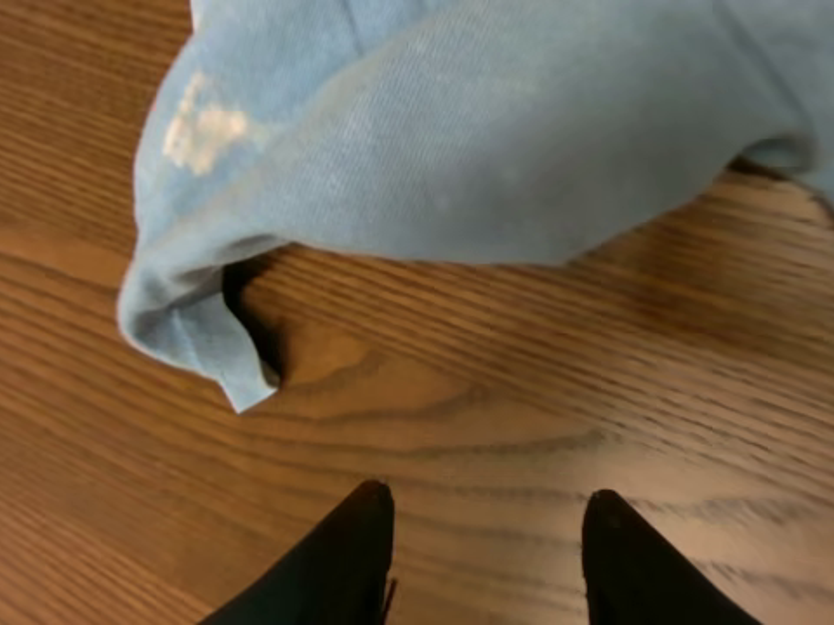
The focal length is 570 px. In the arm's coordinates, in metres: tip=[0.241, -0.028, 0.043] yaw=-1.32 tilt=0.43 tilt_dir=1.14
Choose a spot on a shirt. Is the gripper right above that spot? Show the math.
Shirt: pixel (508, 120)
Spot straight below the gripper: (554, 413)
Gap right in the image ≈ -0.003 m
Gap up in the image ≈ 0.066 m
Image right, in the arm's axes = (cos(yaw), sin(yaw)) = (cos(-1.32), sin(-1.32)) = (0.248, -0.969)
Image up, in the arm's axes = (-sin(yaw), cos(yaw)) = (0.969, 0.248)
Move = gap right * image right + gap up * image up = -0.003 * (0.248, -0.969) + 0.066 * (0.969, 0.248) = (0.063, 0.019) m
Goal = tip + move = (0.241, -0.028) + (0.063, 0.019) = (0.304, -0.009) m
Length of the move = sqrt(0.063^2 + 0.019^2) = 0.066 m
Lined up (within 0.02 m)? 0.066 >= 0.02, so no
